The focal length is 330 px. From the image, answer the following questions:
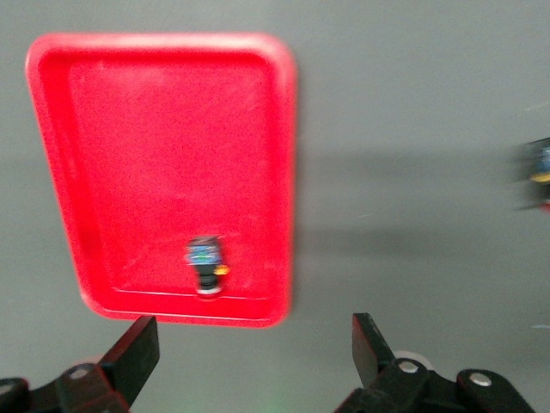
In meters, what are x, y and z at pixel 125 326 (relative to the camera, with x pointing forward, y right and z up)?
(0.459, -0.211, -0.161)

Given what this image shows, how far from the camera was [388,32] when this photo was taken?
0.304 meters

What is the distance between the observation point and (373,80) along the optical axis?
320 mm

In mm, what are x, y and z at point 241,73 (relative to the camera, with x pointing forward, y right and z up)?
(324, -36, 133)

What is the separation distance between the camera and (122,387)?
11.7cm

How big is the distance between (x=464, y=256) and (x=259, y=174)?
25.2cm

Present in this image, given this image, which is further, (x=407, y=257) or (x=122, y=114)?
(x=407, y=257)

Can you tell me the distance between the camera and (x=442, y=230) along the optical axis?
0.371 meters

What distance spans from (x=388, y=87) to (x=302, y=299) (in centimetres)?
26.3

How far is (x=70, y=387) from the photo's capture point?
0.321ft

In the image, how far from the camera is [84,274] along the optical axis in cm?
40.2

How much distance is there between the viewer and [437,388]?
10.1cm

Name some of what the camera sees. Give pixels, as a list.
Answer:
- red button [547,207]

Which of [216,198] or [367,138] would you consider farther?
[216,198]

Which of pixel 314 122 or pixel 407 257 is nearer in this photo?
pixel 314 122

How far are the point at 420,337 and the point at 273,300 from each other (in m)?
0.197

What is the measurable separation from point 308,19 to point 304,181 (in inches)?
6.14

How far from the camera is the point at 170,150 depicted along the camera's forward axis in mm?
360
